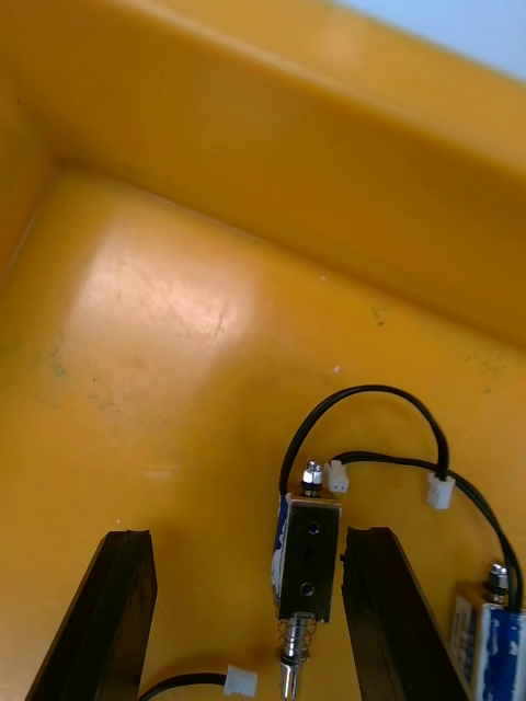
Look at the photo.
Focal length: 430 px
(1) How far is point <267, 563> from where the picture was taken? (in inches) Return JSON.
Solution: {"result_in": 5}
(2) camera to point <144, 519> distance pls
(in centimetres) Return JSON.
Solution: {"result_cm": 12}
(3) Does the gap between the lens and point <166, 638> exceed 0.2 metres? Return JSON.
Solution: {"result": false}
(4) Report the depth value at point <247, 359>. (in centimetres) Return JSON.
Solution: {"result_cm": 13}
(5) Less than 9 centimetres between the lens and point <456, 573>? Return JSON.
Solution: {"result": false}
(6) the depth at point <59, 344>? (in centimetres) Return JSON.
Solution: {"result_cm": 13}
